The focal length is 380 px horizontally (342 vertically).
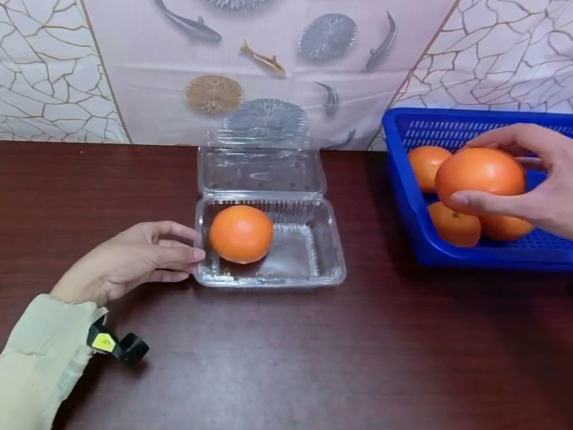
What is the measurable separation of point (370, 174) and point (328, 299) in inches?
9.74

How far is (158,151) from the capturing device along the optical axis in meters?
0.614

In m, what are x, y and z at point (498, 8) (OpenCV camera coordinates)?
(0.226, -0.245, 0.429)

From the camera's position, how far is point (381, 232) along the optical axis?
1.839 ft

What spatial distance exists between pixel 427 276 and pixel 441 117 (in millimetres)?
252

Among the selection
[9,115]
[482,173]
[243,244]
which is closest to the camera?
[482,173]

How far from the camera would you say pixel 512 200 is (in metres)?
0.361

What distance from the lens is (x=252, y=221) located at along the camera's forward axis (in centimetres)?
45.7

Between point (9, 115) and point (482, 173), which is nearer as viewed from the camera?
point (482, 173)

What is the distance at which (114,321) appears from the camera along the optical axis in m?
0.446

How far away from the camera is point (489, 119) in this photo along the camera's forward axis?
0.602 metres

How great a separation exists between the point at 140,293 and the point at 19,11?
14.92 inches

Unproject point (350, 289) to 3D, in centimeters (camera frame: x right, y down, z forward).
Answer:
(7.9, 10.3, 50.4)

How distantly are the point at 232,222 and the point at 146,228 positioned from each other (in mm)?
100

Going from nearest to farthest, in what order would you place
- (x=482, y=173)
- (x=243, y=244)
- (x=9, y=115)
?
(x=482, y=173) < (x=243, y=244) < (x=9, y=115)

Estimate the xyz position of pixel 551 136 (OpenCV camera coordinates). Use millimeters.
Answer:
(226, -76, 358)

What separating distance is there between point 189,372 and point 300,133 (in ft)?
1.285

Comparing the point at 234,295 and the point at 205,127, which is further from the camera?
the point at 205,127

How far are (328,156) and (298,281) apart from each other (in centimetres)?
29.8

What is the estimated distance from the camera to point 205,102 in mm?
513

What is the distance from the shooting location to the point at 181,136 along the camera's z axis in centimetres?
58.3

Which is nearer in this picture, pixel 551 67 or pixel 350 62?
pixel 350 62

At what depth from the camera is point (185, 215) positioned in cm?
54.8
